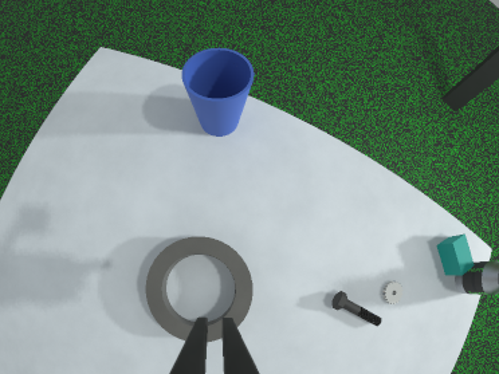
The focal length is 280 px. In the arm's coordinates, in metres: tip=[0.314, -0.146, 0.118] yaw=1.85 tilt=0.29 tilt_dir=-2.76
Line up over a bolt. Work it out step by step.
Bolt: at (353, 308)
Going straight down, the gripper lands at: (220, 290)
Gap right in the image ≈ 0.151 m
Gap up in the image ≈ -0.026 m
Image right, in the arm's axes = (cos(yaw), sin(yaw)) = (cos(1.85), sin(1.85)) = (-0.276, 0.961)
Image up, in the arm's axes = (-sin(yaw), cos(yaw)) = (-0.961, -0.276)
Move = gap right × image right + gap up × image up = 0.151 × (-0.276, 0.961) + (-0.026) × (-0.961, -0.276) = (-0.017, 0.152) m
New position = tip + move = (0.314, -0.146) + (-0.017, 0.152) = (0.297, 0.006) m
Distance to move = √((-0.017)² + 0.152²) = 0.153 m
Lined up before moving (within 0.02 m)? 0.153 ≥ 0.02, so no
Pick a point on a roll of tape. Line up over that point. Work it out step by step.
Roll of tape: at (160, 291)
Going straight down, the gripper lands at: (220, 290)
Gap right in the image ≈ -0.060 m
Gap up in the image ≈ 0.000 m
Image right, in the arm's axes = (cos(yaw), sin(yaw)) = (cos(1.85), sin(1.85)) = (-0.276, 0.961)
Image up, in the arm's axes = (-sin(yaw), cos(yaw)) = (-0.961, -0.276)
Move = gap right × image right + gap up × image up = -0.060 × (-0.276, 0.961) + 0.000 × (-0.961, -0.276) = (0.017, -0.058) m
New position = tip + move = (0.314, -0.146) + (0.017, -0.058) = (0.331, -0.204) m
Distance to move = √(0.017² + (-0.058)²) = 0.060 m
Lined up before moving (within 0.02 m)? 0.060 ≥ 0.02, so no
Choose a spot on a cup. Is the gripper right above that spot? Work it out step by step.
Cup: at (217, 82)
Going straight down, the gripper lands at: (220, 290)
Gap right in the image ≈ -0.002 m
Gap up in the image ≈ 0.230 m
Image right, in the arm's axes = (cos(yaw), sin(yaw)) = (cos(1.85), sin(1.85)) = (-0.276, 0.961)
Image up, in the arm's axes = (-sin(yaw), cos(yaw)) = (-0.961, -0.276)
Move = gap right × image right + gap up × image up = -0.002 × (-0.276, 0.961) + 0.230 × (-0.961, -0.276) = (-0.220, -0.065) m
New position = tip + move = (0.314, -0.146) + (-0.220, -0.065) = (0.094, -0.211) m
Distance to move = √((-0.220)² + (-0.065)²) = 0.229 m
Lined up (within 0.02 m)? 0.229 ≥ 0.02, so no
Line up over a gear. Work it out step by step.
Gear: at (395, 290)
Going straight down, the gripper lands at: (220, 290)
Gap right in the image ≈ 0.214 m
Gap up in the image ≈ -0.009 m
Image right, in the arm's axes = (cos(yaw), sin(yaw)) = (cos(1.85), sin(1.85)) = (-0.276, 0.961)
Image up, in the arm's axes = (-sin(yaw), cos(yaw)) = (-0.961, -0.276)
Move = gap right × image right + gap up × image up = 0.214 × (-0.276, 0.961) + (-0.009) × (-0.961, -0.276) = (-0.050, 0.208) m
New position = tip + move = (0.314, -0.146) + (-0.050, 0.208) = (0.264, 0.062) m
Distance to move = √((-0.050)² + 0.208²) = 0.214 m
Lined up before moving (within 0.02 m)? 0.214 ≥ 0.02, so no
